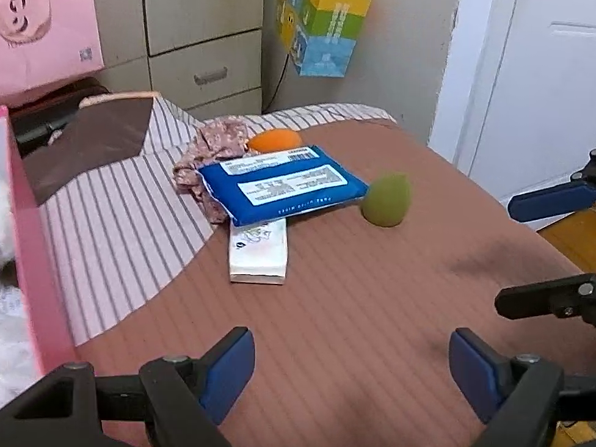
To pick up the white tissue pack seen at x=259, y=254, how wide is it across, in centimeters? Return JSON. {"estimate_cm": 4.5}
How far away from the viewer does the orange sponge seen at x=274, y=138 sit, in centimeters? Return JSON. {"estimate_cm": 42.2}
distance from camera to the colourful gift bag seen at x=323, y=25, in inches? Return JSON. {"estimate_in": 32.1}
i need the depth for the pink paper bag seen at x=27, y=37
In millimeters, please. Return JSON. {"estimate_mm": 665}
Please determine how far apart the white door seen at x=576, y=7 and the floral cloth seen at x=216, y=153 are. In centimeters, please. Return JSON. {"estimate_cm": 88.1}
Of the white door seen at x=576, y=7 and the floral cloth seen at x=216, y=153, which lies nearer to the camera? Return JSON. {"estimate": "floral cloth"}
